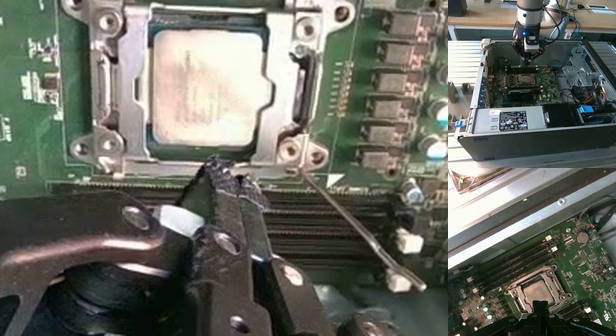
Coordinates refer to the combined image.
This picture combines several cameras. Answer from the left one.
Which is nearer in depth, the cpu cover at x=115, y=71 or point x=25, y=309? point x=25, y=309
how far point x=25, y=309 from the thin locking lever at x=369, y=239 About 19 cm, straight-line.
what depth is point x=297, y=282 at It's roughly 12 cm from the lens.
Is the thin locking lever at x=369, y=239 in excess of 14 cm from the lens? Yes
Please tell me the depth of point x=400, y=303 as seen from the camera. It's about 27 cm away.
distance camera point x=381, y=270 26 cm or so.
